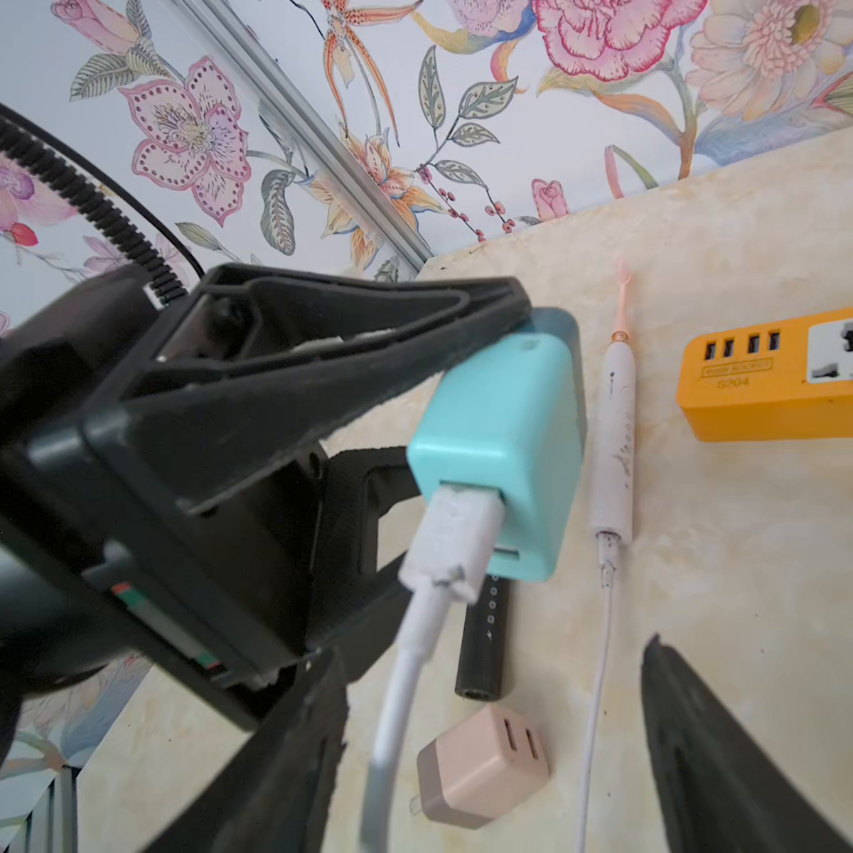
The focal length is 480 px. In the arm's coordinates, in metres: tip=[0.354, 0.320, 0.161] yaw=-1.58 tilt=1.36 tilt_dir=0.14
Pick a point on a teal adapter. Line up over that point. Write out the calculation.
Teal adapter: at (499, 413)
Where the gripper would land: (734, 821)
Offset right in the image ≈ 0.025 m, ignoring height (the point only appears left of the landing spot because of the viewpoint)
Offset up in the image ≈ 0.027 m
Image right, in the arm's axes = (cos(yaw), sin(yaw)) = (cos(-1.58), sin(-1.58)) = (-0.009, -1.000)
Image up, in the arm's axes = (-sin(yaw), cos(yaw)) = (1.000, -0.009)
Move = offset right × image right + offset up × image up = 0.025 × (-0.009, -1.000) + 0.027 × (1.000, -0.009) = (0.027, -0.025) m
Target = tip + move = (0.354, 0.320) + (0.027, -0.025) = (0.381, 0.295) m
Distance to move = √(0.027² + (-0.025)²) = 0.037 m
Lined up before moving (within 0.02 m)? 0.037 ≥ 0.02, so no
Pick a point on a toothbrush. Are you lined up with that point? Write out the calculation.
Toothbrush: at (614, 413)
Where the gripper would land: (734, 821)
Offset right in the image ≈ 0.001 m
Offset up in the image ≈ 0.184 m
Image right, in the arm's axes = (cos(yaw), sin(yaw)) = (cos(-1.58), sin(-1.58)) = (-0.009, -1.000)
Image up, in the arm's axes = (-sin(yaw), cos(yaw)) = (1.000, -0.009)
Move = offset right × image right + offset up × image up = 0.001 × (-0.009, -1.000) + 0.184 × (1.000, -0.009) = (0.184, -0.003) m
Target = tip + move = (0.354, 0.320) + (0.184, -0.003) = (0.538, 0.317) m
Distance to move = √(0.184² + (-0.003)²) = 0.184 m
Lined up (within 0.02 m)? 0.184 ≥ 0.02, so no
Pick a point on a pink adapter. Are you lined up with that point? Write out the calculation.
Pink adapter: at (479, 765)
Where the gripper would land: (734, 821)
Offset right in the image ≈ -0.084 m
Offset up in the image ≈ 0.019 m
Image right, in the arm's axes = (cos(yaw), sin(yaw)) = (cos(-1.58), sin(-1.58)) = (-0.009, -1.000)
Image up, in the arm's axes = (-sin(yaw), cos(yaw)) = (1.000, -0.009)
Move = offset right × image right + offset up × image up = -0.084 × (-0.009, -1.000) + 0.019 × (1.000, -0.009) = (0.020, 0.084) m
Target = tip + move = (0.354, 0.320) + (0.020, 0.084) = (0.374, 0.404) m
Distance to move = √(0.020² + 0.084²) = 0.086 m
Lined up (within 0.02 m)? 0.086 ≥ 0.02, so no
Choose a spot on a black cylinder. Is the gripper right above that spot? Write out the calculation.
Black cylinder: at (485, 642)
Where the gripper would land: (734, 821)
Offset right in the image ≈ -0.096 m
Offset up in the image ≈ 0.076 m
Image right, in the arm's axes = (cos(yaw), sin(yaw)) = (cos(-1.58), sin(-1.58)) = (-0.009, -1.000)
Image up, in the arm's axes = (-sin(yaw), cos(yaw)) = (1.000, -0.009)
Move = offset right × image right + offset up × image up = -0.096 × (-0.009, -1.000) + 0.076 × (1.000, -0.009) = (0.077, 0.095) m
Target = tip + move = (0.354, 0.320) + (0.077, 0.095) = (0.431, 0.415) m
Distance to move = √(0.077² + 0.095²) = 0.122 m
Lined up (within 0.02 m)? 0.122 ≥ 0.02, so no
